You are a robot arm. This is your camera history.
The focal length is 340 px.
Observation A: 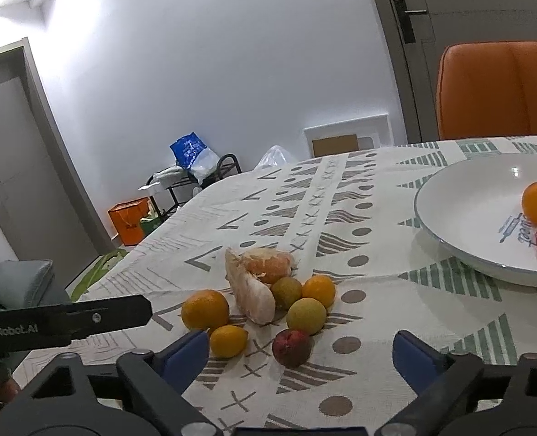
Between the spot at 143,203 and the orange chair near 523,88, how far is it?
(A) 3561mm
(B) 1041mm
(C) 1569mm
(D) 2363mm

(D)

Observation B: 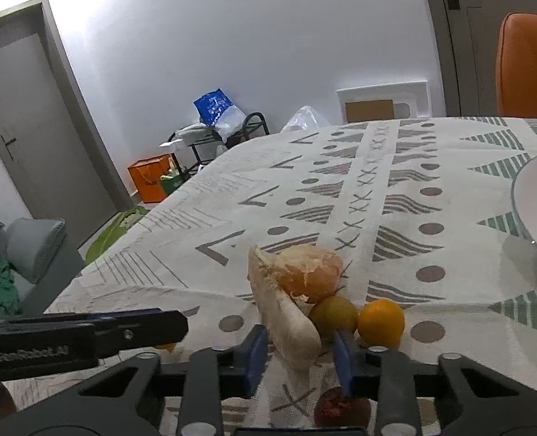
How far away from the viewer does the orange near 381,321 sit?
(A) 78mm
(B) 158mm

(B)

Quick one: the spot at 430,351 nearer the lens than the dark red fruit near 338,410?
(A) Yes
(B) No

(B)

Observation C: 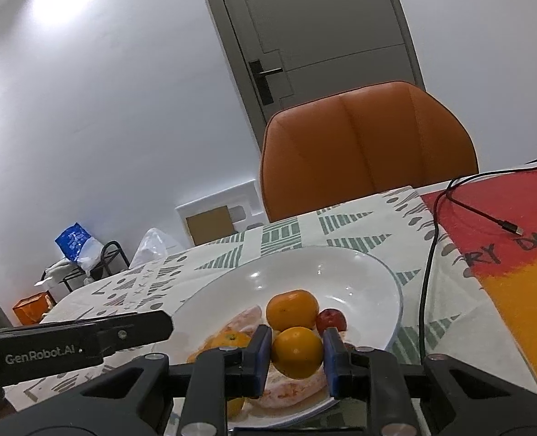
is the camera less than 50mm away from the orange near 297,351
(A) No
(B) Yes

(A)

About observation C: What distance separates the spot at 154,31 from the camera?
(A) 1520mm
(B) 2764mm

(A)

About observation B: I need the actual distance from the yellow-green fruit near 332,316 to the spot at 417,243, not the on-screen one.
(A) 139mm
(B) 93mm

(B)

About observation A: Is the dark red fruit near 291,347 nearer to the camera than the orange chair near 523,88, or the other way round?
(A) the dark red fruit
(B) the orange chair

(A)

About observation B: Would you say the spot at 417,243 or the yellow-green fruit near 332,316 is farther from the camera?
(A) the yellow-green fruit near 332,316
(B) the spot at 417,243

(B)

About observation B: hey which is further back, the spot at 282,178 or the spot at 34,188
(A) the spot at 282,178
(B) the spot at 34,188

(B)

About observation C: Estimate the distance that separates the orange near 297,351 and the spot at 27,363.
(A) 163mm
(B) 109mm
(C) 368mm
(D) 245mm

(B)

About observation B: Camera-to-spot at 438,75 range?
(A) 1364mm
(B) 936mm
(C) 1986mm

(A)

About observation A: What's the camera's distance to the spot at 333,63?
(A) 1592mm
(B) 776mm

(A)

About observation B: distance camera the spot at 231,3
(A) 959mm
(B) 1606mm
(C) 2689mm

(B)

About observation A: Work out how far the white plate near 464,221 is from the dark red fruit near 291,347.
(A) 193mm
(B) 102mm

(A)

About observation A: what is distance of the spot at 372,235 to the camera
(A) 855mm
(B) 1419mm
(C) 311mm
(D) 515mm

(C)

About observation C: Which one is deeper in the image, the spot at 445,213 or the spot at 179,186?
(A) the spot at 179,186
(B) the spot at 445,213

(A)

